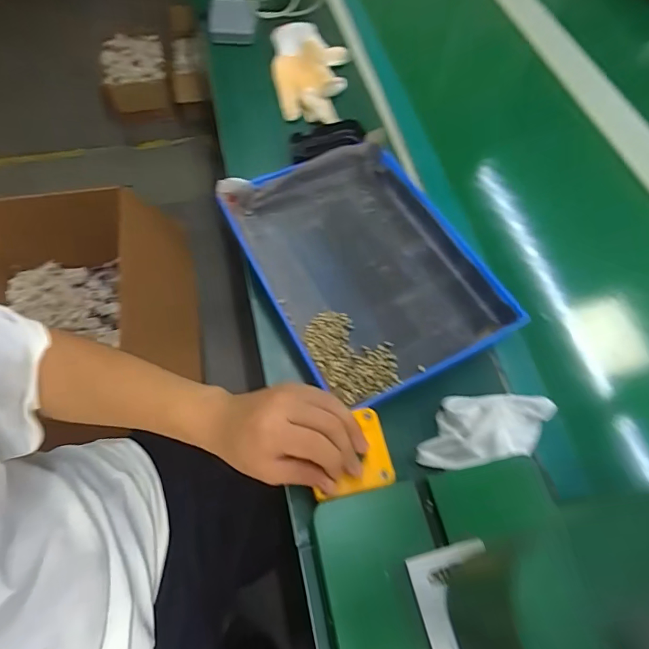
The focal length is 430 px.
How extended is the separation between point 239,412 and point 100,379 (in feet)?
0.496

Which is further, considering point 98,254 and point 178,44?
point 178,44

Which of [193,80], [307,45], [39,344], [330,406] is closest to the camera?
[330,406]

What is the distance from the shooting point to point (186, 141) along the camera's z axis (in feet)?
5.780

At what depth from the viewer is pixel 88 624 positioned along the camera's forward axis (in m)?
0.368

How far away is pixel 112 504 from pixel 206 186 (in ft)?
5.125

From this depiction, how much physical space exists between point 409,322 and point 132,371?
0.963 ft

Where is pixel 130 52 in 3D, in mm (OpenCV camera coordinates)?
(-787, -1104, 1730)

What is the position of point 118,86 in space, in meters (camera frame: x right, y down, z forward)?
(-0.838, -0.968, 1.733)

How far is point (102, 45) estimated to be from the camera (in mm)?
1751

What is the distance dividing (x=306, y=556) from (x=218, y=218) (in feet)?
3.529

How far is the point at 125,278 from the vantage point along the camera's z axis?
131.4cm

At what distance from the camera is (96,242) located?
1.260m

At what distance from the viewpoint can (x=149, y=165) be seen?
1.774m

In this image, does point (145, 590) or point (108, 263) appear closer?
point (145, 590)

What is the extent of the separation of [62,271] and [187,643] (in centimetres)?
112.9

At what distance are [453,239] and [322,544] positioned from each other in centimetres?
37.1

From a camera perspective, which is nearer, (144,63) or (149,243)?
(149,243)

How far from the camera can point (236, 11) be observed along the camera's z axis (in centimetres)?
78.0

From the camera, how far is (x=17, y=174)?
66.91 inches

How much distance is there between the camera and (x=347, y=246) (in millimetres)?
536

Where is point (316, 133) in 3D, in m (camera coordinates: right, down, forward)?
(-0.013, -0.282, 0.628)

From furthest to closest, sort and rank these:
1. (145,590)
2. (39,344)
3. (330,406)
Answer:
(145,590)
(39,344)
(330,406)
